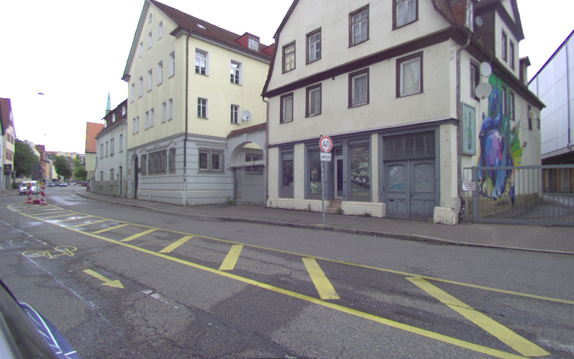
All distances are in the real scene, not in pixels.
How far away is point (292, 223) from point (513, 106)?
14.3m

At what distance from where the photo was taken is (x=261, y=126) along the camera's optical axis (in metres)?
18.5

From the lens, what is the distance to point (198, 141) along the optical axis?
64.7 ft

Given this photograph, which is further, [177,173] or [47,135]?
[47,135]

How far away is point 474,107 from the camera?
37.5 feet

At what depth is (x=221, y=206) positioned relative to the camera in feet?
62.8

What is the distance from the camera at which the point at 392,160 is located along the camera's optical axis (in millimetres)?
12254

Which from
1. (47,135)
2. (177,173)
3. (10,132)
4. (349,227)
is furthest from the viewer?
(10,132)

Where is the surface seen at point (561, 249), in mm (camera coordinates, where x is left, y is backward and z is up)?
(-6456, -6904, -1602)

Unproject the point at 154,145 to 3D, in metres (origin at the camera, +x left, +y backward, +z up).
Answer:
(9.68, -22.53, 2.40)

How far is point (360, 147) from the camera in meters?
13.5

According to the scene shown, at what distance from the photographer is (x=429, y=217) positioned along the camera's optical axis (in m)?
11.2

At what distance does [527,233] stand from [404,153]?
617cm

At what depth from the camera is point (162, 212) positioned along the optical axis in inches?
657

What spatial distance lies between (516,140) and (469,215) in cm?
834

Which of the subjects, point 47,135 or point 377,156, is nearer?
point 377,156

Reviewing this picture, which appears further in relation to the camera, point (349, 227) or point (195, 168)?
point (195, 168)

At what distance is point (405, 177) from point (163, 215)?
11470 mm

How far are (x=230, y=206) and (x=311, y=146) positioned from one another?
22.9ft

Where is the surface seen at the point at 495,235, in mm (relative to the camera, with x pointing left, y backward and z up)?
(-6043, -8472, -1584)

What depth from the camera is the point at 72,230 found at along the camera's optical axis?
9.66 meters

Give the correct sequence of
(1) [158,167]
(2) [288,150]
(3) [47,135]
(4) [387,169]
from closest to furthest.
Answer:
(4) [387,169]
(2) [288,150]
(1) [158,167]
(3) [47,135]

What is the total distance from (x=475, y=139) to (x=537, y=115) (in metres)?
10.9
